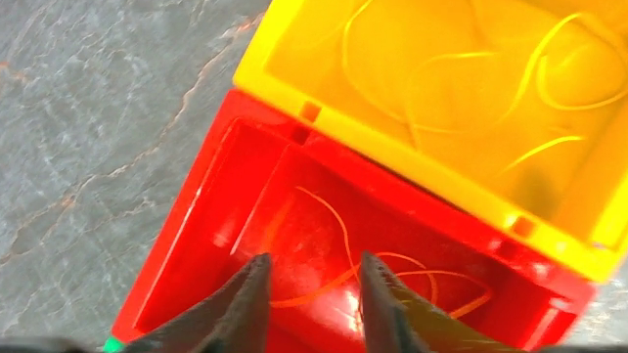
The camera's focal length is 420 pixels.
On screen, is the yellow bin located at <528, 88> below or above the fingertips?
Above.
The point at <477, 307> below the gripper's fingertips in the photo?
Yes.
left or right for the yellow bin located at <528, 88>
Right.
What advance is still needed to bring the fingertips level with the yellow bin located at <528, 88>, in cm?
10.5 cm.
